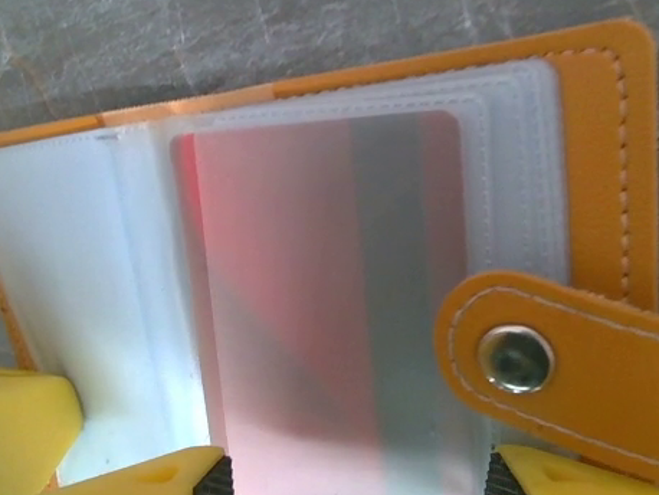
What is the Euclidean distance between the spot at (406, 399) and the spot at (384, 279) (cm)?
2.1cm
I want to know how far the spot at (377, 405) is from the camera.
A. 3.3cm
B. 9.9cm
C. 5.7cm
B
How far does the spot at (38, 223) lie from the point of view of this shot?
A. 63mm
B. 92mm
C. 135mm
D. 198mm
C
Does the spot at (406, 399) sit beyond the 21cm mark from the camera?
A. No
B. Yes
A
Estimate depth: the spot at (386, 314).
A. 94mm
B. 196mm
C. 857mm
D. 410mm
A
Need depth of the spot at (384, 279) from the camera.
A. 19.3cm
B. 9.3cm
B
